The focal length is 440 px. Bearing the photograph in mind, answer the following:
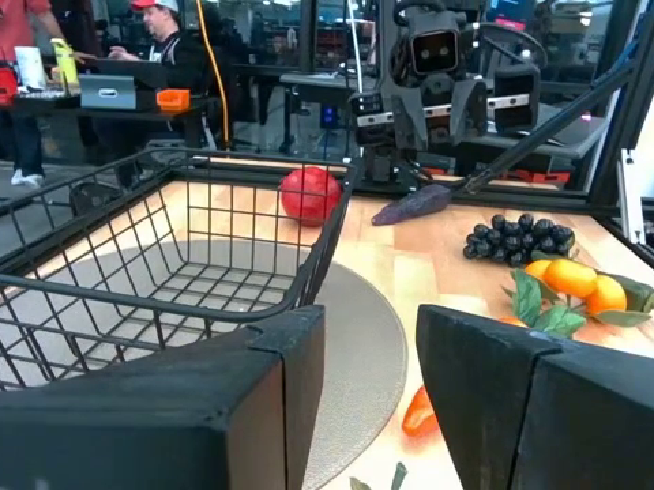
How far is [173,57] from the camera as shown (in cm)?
205.4

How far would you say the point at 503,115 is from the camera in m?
0.475

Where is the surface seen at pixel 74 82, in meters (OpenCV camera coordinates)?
(-1.137, -0.732, 1.989)

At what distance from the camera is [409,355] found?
0.404 meters

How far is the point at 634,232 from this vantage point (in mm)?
637

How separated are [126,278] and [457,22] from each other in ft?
1.436

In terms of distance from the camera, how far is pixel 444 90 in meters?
0.446

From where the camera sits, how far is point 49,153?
2594mm

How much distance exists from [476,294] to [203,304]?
299mm

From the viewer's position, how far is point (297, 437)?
72 mm

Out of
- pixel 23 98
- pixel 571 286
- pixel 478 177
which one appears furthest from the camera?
pixel 23 98

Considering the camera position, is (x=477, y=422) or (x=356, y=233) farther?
(x=356, y=233)

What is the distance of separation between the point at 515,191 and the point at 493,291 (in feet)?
1.088

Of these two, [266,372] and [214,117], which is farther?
[214,117]

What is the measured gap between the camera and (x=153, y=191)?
70.5 cm

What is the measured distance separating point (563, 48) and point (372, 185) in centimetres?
271.8

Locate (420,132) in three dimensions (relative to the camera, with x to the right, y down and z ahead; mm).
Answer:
(97, -117, 458)
